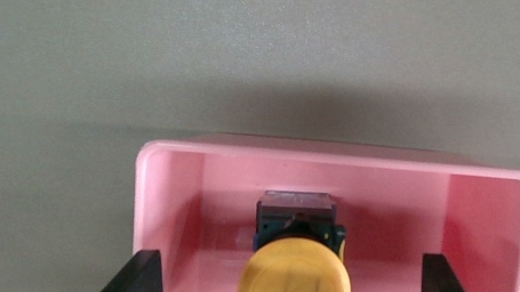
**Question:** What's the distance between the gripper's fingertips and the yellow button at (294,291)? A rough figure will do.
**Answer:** 2 cm.

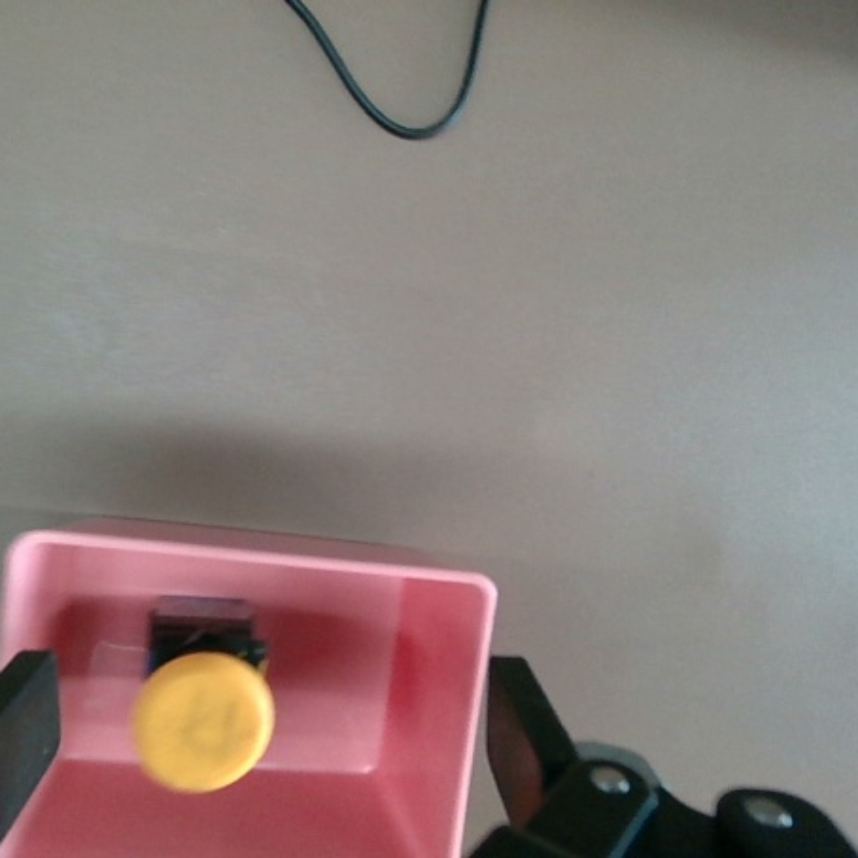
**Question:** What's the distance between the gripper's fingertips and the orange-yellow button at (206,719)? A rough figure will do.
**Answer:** 5 cm.

